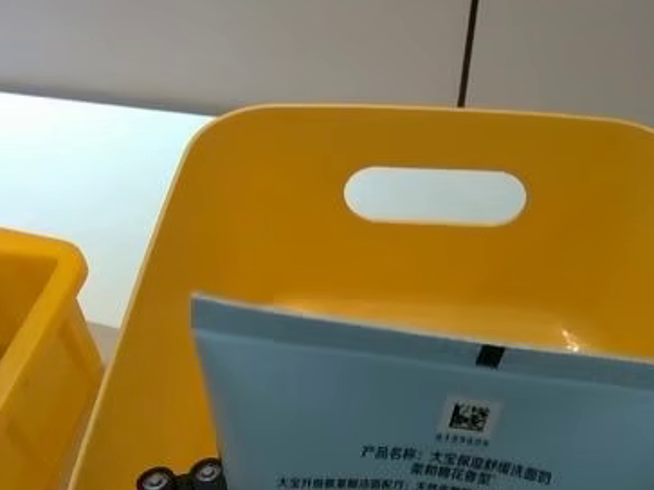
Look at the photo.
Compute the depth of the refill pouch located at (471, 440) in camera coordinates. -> 0.105 m.
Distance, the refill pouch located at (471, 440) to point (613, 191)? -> 0.234 m.
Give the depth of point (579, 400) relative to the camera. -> 0.097 m.
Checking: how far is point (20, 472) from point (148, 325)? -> 0.098 m.
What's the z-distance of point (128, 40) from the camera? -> 0.465 m.
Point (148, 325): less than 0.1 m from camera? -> Nope.
